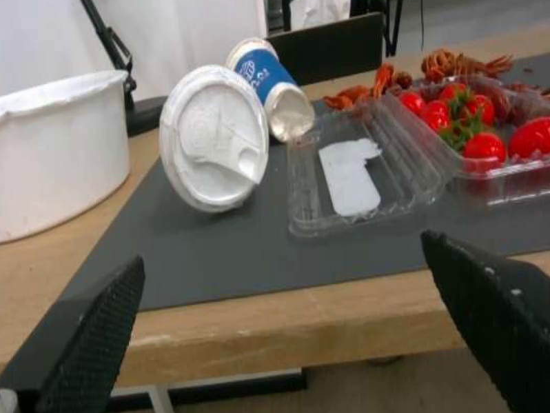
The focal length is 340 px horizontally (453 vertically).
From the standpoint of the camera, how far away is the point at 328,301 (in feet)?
0.614

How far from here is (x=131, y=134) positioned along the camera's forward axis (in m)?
0.592

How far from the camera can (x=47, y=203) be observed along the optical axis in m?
0.316

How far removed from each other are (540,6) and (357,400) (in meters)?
2.792

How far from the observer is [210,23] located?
71.3cm

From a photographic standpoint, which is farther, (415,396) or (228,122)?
(415,396)

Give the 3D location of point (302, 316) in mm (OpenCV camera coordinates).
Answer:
(14, 45, 182)

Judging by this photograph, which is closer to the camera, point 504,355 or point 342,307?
point 504,355

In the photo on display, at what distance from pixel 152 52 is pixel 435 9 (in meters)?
2.472

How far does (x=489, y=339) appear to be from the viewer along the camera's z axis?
9.0 cm

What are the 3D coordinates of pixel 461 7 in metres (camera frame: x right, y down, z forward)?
(1.361, -1.093, 2.595)

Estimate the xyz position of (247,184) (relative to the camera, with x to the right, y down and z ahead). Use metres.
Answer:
(-0.023, -0.013, 0.272)

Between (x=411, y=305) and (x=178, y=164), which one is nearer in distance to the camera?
(x=411, y=305)

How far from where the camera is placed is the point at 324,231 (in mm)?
229

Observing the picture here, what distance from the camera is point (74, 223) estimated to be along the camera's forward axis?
33.2 cm

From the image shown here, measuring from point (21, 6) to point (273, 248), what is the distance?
0.829 meters

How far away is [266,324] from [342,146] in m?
0.206

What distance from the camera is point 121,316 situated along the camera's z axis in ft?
0.319

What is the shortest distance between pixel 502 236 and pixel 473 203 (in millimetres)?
32

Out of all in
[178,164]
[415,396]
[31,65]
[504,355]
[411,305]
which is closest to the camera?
[504,355]

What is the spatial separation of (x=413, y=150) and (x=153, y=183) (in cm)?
27.1

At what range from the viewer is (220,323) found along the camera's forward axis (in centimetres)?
18.6

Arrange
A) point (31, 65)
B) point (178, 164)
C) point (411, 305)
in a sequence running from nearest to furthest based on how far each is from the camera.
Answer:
point (411, 305)
point (178, 164)
point (31, 65)
